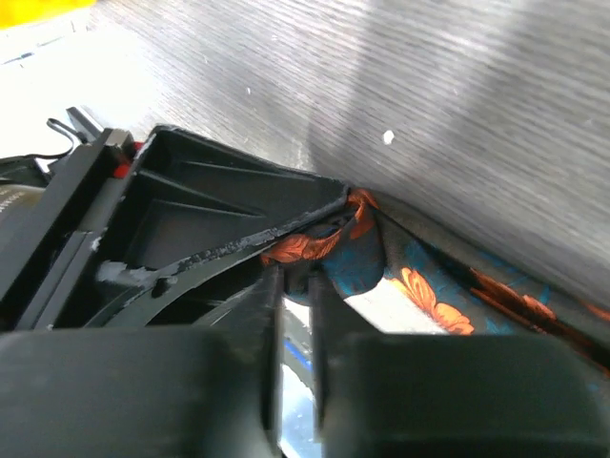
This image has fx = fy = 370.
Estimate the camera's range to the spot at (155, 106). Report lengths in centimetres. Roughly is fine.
about 27 centimetres
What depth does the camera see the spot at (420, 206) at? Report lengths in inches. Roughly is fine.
about 5 inches
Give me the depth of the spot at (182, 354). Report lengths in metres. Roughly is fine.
about 0.03 metres
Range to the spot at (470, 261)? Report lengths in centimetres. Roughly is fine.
about 13 centimetres
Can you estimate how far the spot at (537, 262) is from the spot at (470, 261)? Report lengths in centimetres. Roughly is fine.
about 2 centimetres
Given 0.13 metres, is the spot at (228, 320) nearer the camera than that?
yes
